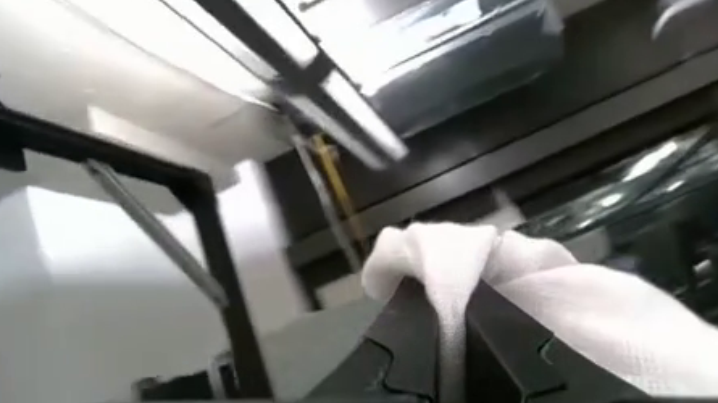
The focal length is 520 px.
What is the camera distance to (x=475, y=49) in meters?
2.845

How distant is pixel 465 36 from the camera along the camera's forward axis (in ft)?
8.555

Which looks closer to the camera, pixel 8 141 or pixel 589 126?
pixel 8 141

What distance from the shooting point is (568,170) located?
3.738m

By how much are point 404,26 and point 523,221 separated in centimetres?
202.7

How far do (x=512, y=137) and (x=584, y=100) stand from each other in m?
0.569

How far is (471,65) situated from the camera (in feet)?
9.962

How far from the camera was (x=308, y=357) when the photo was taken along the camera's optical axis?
268.5 centimetres

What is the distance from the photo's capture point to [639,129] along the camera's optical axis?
3.577 meters

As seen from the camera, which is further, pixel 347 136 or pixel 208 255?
pixel 347 136

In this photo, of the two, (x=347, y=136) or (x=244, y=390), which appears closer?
(x=244, y=390)

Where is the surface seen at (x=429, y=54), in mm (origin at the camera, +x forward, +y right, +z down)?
(2681, 370, -763)

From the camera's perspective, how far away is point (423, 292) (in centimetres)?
8.9

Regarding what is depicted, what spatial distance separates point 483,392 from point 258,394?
802 mm

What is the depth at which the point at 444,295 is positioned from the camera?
0.087 metres

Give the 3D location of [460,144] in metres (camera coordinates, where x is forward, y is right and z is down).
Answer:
(3.945, 0.781, -0.437)

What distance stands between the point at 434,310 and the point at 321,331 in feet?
8.883

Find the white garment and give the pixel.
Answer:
(436,255)
